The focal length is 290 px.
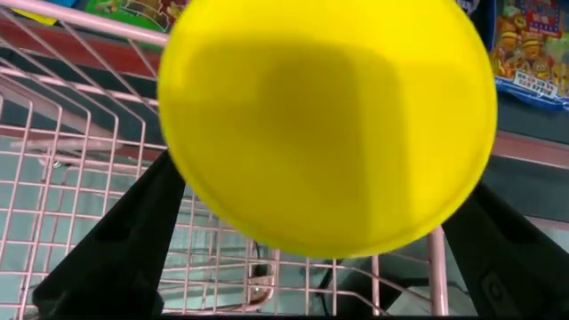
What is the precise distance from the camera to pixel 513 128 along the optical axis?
1.435 ft

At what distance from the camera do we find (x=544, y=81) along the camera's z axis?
42.4 centimetres

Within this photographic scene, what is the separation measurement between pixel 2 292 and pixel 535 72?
124.0 cm

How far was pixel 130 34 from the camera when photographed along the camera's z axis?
139mm

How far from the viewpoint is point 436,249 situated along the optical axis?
0.15 m

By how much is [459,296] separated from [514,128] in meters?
0.46

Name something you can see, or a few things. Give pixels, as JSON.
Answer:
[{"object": "lid", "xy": [324, 124]}]

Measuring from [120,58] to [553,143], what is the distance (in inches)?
25.36

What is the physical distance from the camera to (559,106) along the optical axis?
17.06 inches

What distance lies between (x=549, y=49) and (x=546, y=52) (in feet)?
0.04

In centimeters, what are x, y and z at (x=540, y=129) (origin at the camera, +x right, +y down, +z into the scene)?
(40.2, -5.8, 44.6)

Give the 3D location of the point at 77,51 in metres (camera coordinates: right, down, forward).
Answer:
(-0.254, -0.142, 0.350)

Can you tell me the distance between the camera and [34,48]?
1.142 ft

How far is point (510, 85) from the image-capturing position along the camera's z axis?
1.361 feet

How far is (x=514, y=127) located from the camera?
1.436ft
